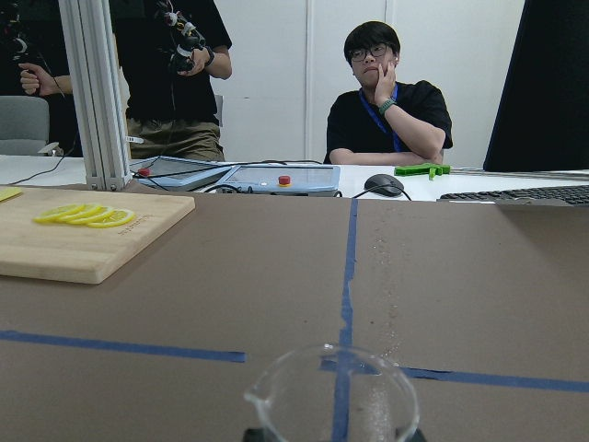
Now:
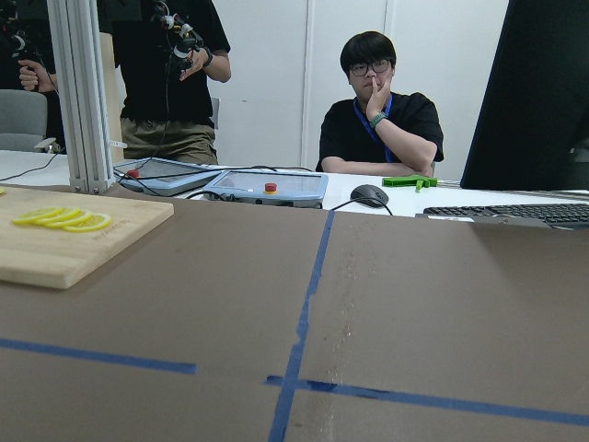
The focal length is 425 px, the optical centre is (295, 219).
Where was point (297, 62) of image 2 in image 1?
[298, 56]
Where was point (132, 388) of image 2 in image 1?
[181, 378]
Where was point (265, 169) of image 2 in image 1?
[275, 164]
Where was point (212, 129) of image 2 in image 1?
[217, 126]
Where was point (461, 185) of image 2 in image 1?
[482, 169]
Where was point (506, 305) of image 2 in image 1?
[550, 282]
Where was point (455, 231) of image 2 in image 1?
[483, 213]
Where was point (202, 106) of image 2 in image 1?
[207, 103]
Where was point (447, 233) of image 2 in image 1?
[476, 215]
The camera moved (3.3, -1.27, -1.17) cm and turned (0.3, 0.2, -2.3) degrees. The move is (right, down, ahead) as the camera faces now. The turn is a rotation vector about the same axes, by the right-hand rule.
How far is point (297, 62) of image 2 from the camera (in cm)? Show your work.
In image 1: (298, 56)
Lens distortion: small
Without the rotation = (298, 56) rotated by (-0.3, -0.2, 2.3) degrees = (303, 59)
Disparity in x = 303 - 297 = 6 px, too small to triangulate
Depth by eye ≈ 241.6 cm
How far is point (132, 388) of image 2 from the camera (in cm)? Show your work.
In image 1: (181, 378)
Lens distortion: small
Without the rotation = (181, 378) rotated by (-0.3, -0.2, 2.3) degrees = (173, 376)
Disparity in x = 173 - 132 = 41 px
Pixels from centre = 173 - 295 = -122 px
Depth = (focal length · move right - pixels from centre · move ahead) / disparity = (425 · 3.3 - (-122) · (-1.17)) / 41 = (1402.5 - 142.74) / 41 = 1259.76 / 41 = 30.7 cm
